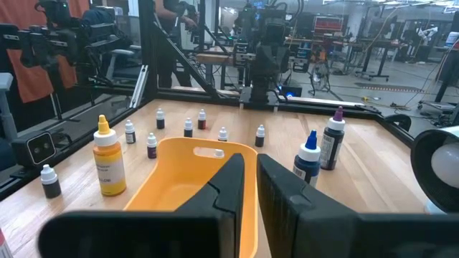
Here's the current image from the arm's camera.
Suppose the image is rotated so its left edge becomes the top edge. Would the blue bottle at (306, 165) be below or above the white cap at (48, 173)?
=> Below
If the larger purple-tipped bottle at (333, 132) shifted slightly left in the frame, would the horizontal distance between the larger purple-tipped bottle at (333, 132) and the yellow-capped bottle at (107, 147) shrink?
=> Yes
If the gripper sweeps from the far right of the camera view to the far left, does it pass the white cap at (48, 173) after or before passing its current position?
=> After
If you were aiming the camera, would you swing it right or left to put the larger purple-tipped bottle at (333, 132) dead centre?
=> Right
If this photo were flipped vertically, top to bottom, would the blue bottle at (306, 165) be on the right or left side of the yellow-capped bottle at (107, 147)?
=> Right
